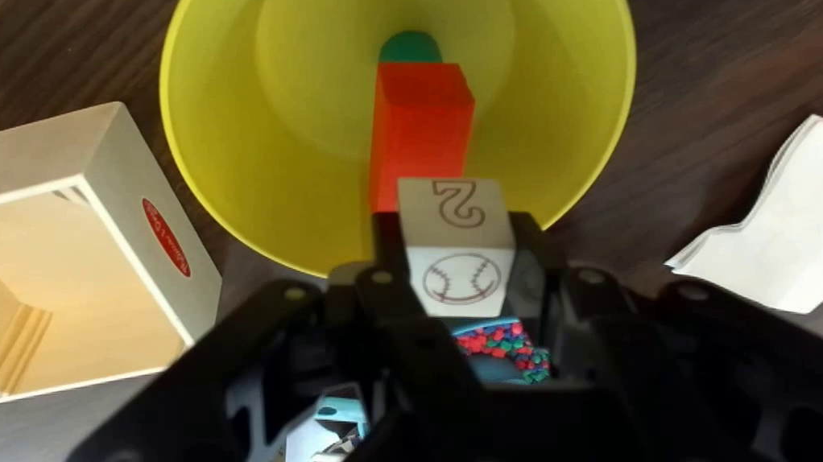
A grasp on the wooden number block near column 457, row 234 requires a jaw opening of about 1.1 in.
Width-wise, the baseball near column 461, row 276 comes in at 0.8 in.
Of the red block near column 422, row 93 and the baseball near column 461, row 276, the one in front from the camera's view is the baseball.
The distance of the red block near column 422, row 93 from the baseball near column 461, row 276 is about 2.6 in.
